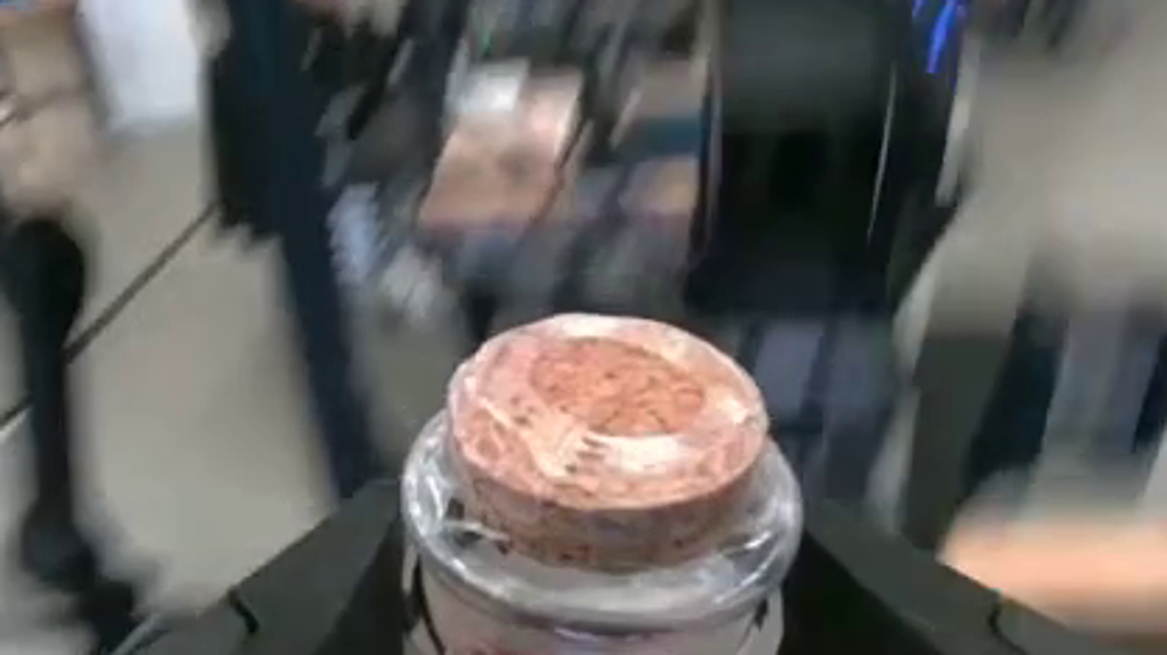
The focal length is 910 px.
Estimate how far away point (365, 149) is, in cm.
214.2
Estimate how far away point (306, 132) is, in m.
0.54
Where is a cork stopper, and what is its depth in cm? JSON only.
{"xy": [605, 415], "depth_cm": 8.8}
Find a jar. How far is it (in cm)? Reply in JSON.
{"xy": [594, 636], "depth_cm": 8.2}
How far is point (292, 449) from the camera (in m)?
2.69
